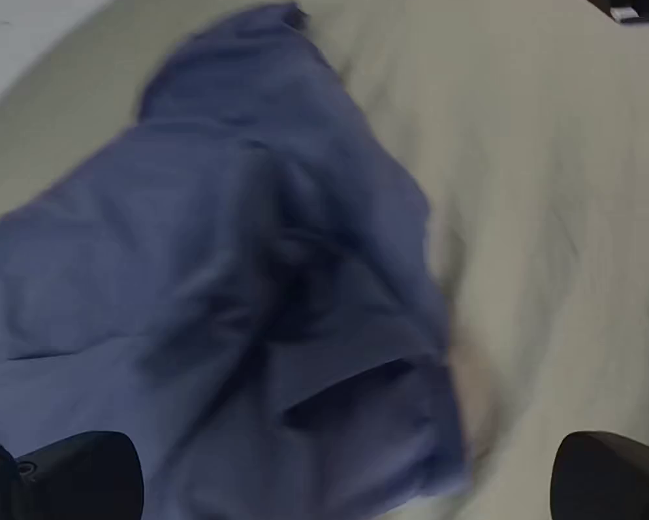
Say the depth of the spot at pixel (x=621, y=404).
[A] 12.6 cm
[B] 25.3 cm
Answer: A
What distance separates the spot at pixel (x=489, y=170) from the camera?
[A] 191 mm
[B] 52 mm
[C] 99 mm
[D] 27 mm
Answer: A
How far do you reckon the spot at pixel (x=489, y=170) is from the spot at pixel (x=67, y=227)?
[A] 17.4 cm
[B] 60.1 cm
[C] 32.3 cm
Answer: C
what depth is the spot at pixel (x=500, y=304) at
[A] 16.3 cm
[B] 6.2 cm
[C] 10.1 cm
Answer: A
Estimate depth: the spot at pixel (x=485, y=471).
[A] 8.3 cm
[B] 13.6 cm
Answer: B
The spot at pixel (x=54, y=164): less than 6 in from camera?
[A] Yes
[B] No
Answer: B
